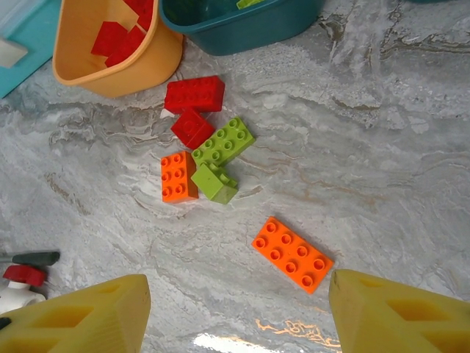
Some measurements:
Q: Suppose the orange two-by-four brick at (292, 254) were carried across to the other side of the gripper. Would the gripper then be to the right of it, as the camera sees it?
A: Yes.
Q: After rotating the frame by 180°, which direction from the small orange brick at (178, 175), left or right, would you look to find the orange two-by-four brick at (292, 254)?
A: Left.
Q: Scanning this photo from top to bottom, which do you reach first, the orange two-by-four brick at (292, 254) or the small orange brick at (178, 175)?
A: The small orange brick.
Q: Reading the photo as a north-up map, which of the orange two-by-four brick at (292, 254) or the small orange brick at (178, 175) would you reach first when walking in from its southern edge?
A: The orange two-by-four brick.
